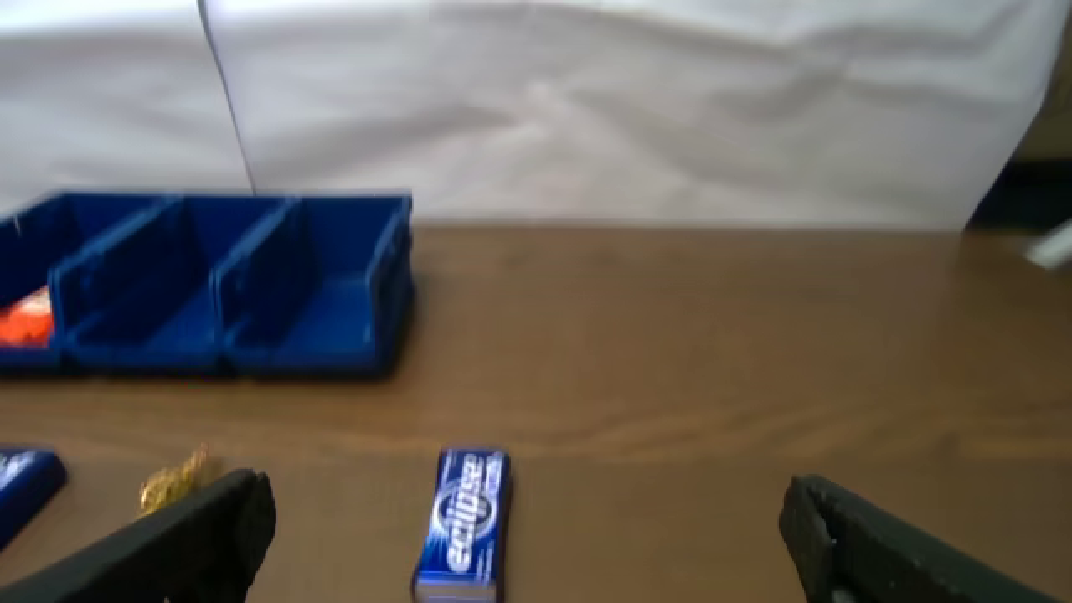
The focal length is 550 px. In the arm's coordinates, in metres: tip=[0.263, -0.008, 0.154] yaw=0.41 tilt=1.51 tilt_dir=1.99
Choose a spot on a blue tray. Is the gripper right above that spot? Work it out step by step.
Blue tray: at (314, 278)
Spot straight below the gripper: below the picture
Offset right in the picture ≈ -0.195 m
Offset up in the picture ≈ 0.337 m
Picture right, in the arm's axes = (cos(yaw), sin(yaw)) = (cos(0.41), sin(0.41)) = (0.917, 0.399)
Picture up, in the arm's axes = (-sin(yaw), cos(yaw)) = (-0.399, 0.917)
Move = offset right × picture right + offset up × picture up = -0.195 × (0.917, 0.399) + 0.337 × (-0.399, 0.917) = (-0.313, 0.231) m
Goal = tip + move = (0.263, -0.008) + (-0.313, 0.231) = (-0.050, 0.223) m
Distance to move = √((-0.313)² + 0.231²) = 0.389 m
Lined up (within 0.02 m)? 0.389 ≥ 0.02, so no
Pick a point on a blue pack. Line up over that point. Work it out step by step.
Blue pack: at (459, 566)
Spot straight below the gripper: below the picture
Offset right in the picture ≈ -0.033 m
Offset up in the picture ≈ 0.071 m
Picture right, in the arm's axes = (cos(yaw), sin(yaw)) = (cos(0.41), sin(0.41)) = (0.917, 0.399)
Picture up, in the arm's axes = (-sin(yaw), cos(yaw)) = (-0.399, 0.917)
Move = offset right × picture right + offset up × picture up = -0.033 × (0.917, 0.399) + 0.071 × (-0.399, 0.917) = (-0.059, 0.052) m
Goal = tip + move = (0.263, -0.008) + (-0.059, 0.052) = (0.204, 0.044) m
Distance to move = √((-0.059)² + 0.052²) = 0.079 m
Already lined up (within 0.02 m)? 0.079 ≥ 0.02, so no
